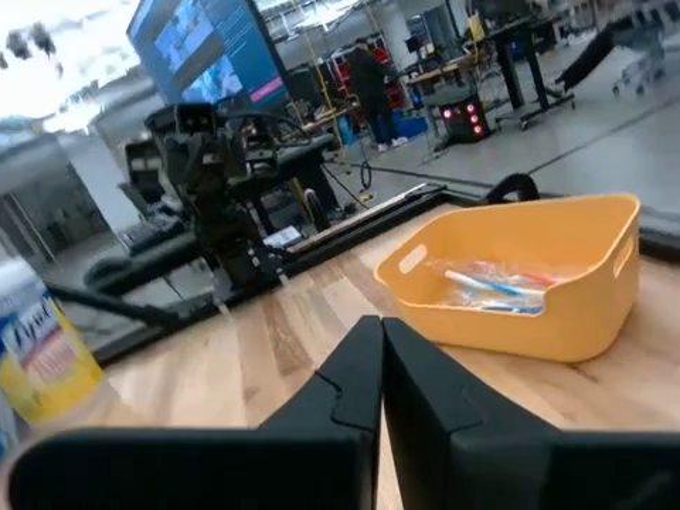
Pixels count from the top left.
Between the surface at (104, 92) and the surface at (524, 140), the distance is 4.10 m.
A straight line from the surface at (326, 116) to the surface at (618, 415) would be 5.12 m long.
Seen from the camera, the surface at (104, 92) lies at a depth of 4.45 m.
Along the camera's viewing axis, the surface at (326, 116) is 5.12 m out.
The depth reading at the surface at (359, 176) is 5.17 m.
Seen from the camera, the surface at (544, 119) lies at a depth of 4.78 m.
